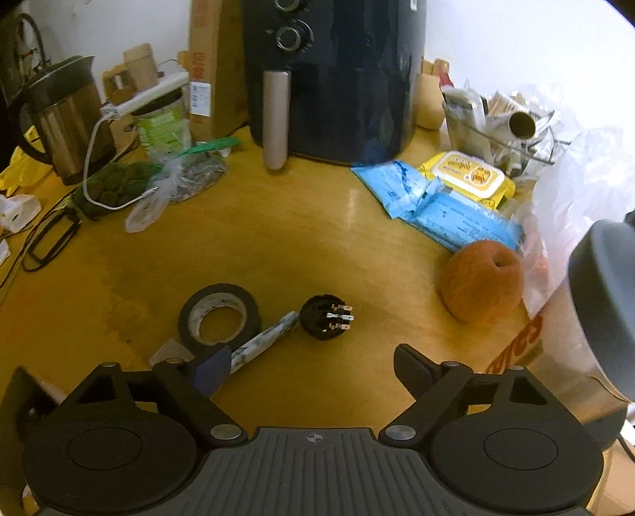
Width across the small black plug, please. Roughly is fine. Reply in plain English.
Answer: Edge to edge, the small black plug spans 0.04m.
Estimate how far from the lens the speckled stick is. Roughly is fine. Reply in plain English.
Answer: The camera sees the speckled stick at a depth of 0.23m.
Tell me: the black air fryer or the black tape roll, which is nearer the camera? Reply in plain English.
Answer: Looking at the black air fryer and the black tape roll, the camera sits closer to the black tape roll.
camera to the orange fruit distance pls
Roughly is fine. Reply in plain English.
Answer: The depth at the orange fruit is 0.22m.
